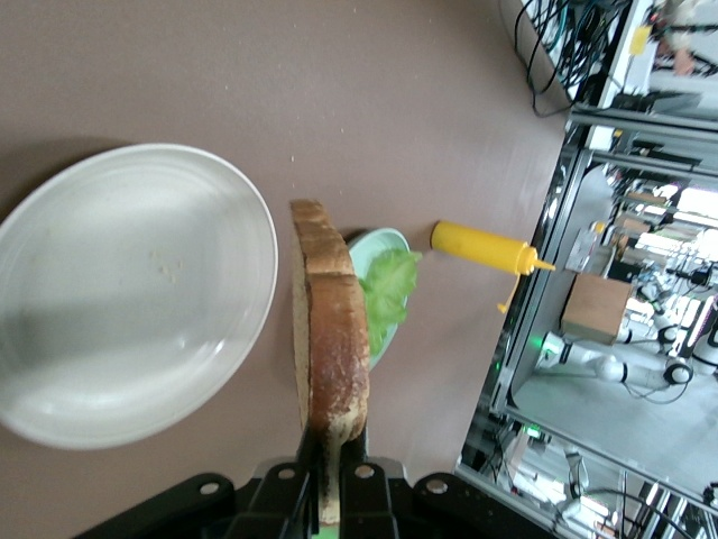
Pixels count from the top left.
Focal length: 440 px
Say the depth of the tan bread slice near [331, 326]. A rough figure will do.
The tan bread slice near [331, 326] sits about 13 cm away.
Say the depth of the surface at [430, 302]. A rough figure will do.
The surface at [430, 302] sits about 79 cm away.
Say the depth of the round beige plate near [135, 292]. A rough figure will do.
The round beige plate near [135, 292] sits about 29 cm away.
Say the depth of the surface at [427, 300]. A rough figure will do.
The surface at [427, 300] sits about 77 cm away.
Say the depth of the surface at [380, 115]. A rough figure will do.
The surface at [380, 115] sits about 47 cm away.
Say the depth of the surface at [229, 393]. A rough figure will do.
The surface at [229, 393] sits about 41 cm away.
